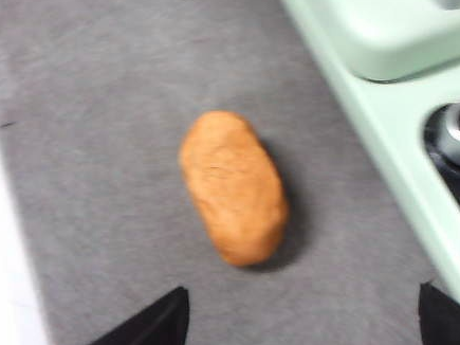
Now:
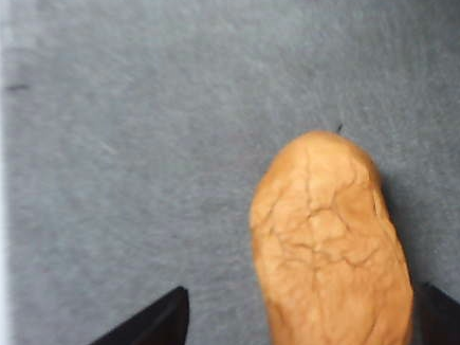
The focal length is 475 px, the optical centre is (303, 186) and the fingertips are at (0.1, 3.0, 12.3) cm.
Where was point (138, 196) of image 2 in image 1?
[105, 177]
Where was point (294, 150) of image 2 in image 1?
[200, 121]
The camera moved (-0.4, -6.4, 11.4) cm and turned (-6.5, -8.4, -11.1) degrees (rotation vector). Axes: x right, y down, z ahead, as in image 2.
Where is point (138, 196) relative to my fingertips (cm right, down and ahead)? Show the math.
Match in image 1: (105, 177)
Lens distortion: small
With the camera's turn undone = (105, 177) rotated by (6.5, 8.4, 11.1) degrees = (191, 94)
Shift in y = 94 - 196 = -102 px
Pixels from centre = 94 - 186 = -92 px
Depth = (focal length * move down - pixels from centre * move ahead) / shift = (475 * (-6.4) - (-92) * 11.4) / (-102) = (-3040 - (-1048.8)) / (-102) = -1991.2 / (-102) = 19.5 cm
Right of the camera = (x - centre x) * depth / focal length = (138 - 303) * 19.5 / 475 = -6.8 cm
Down from the camera = (y - centre y) * depth / focal length = (196 - 186) * 19.5 / 475 = 0.4 cm
Offset = (right, down, depth) - fingertips = (-6.8, 0.4, 19.5) - (0.1, 3.0, 12.3) = (-6.9, -2.6, 7.2) cm
Between the fingers? no
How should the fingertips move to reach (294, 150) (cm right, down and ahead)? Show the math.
Match in image 1: (200, 121)
Lens distortion: small
With the camera's turn undone = (200, 121) rotated by (6.5, 8.4, 11.1) degrees = (289, 55)
Shift in y = 55 - 150 = -95 px
Pixels from centre = 55 - 186 = -131 px
Depth = (focal length * move down - pixels from centre * move ahead) / shift = (475 * (-6.4) - (-131) * 11.4) / (-95) = (-3040 - (-1493.4)) / (-95) = -1546.6 / (-95) = 16.3 cm
Right of the camera = (x - centre x) * depth / focal length = (294 - 303) * 16.3 / 475 = -0.3 cm
Down from the camera = (y - centre y) * depth / focal length = (150 - 186) * 16.3 / 475 = -1.2 cm
Offset = (right, down, depth) - fingertips = (-0.3, -1.2, 16.3) - (0.1, 3.0, 12.3) = (-0.4, -4.2, 4.0) cm
Between the fingers? no
